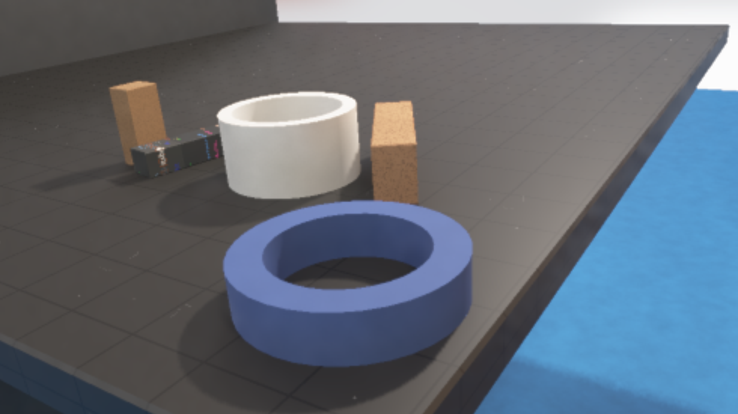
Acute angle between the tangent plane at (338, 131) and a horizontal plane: 90°
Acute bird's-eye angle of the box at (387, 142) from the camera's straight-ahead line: 3°
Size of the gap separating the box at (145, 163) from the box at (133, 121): 0.6 centimeters
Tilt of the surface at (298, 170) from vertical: 0°
